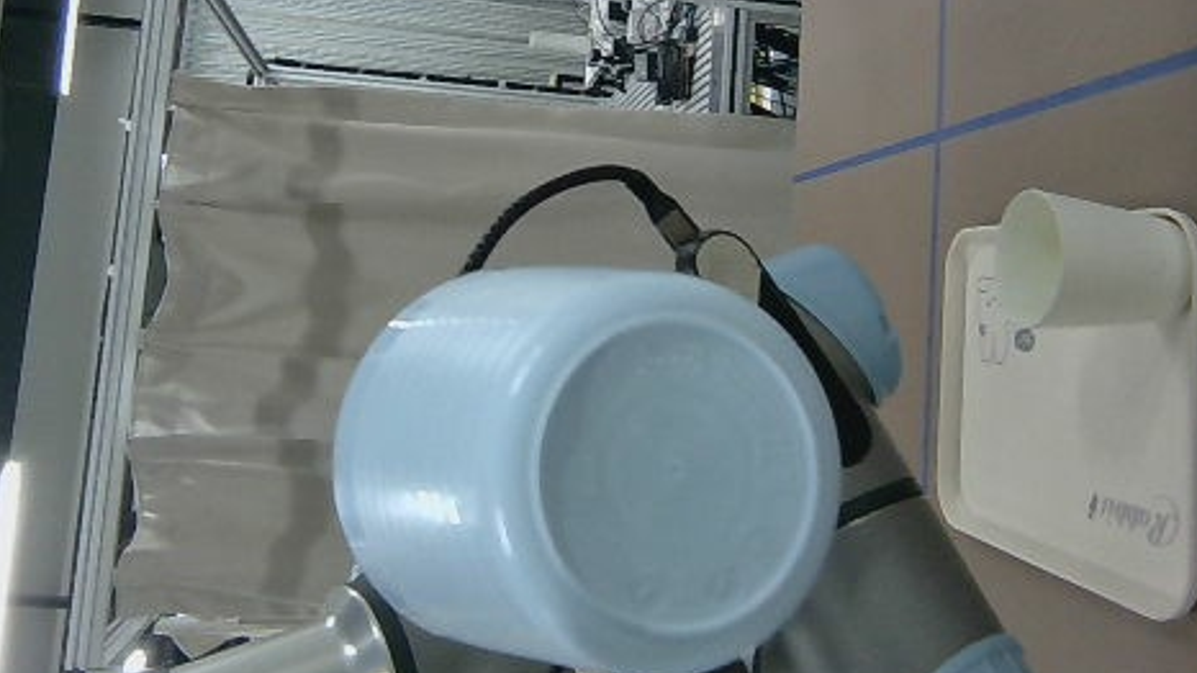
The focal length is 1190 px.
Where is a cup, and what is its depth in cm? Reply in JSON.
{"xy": [1080, 263], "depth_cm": 62.4}
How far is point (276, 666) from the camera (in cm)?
48.1
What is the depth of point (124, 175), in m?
1.887
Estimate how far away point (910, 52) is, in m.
1.069
